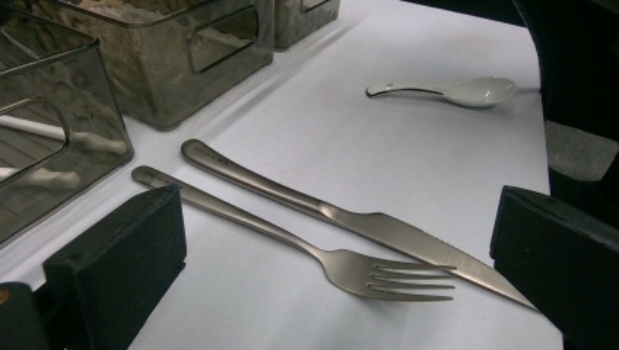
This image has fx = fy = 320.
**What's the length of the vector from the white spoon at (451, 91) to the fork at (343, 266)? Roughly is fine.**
That's roughly 22 cm.

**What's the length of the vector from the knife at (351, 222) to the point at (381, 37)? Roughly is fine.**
That's roughly 30 cm.

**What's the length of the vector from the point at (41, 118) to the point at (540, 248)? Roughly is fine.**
That's roughly 29 cm.

